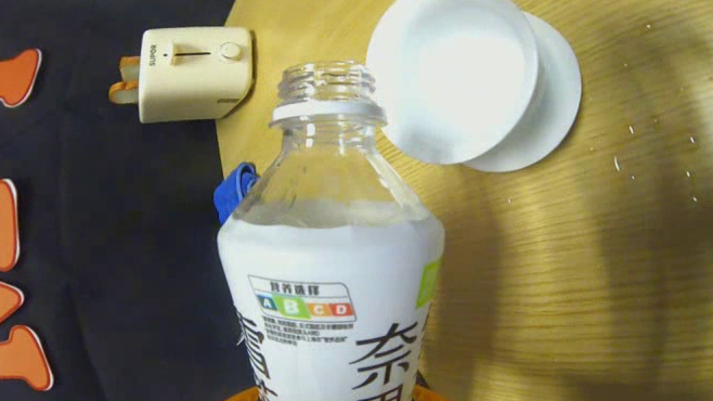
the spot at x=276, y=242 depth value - 2.7 in
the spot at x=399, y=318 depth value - 2.9 in
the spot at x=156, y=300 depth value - 17.3 in
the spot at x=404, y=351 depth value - 3.1 in
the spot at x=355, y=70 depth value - 3.2 in
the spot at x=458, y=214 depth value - 8.0 in
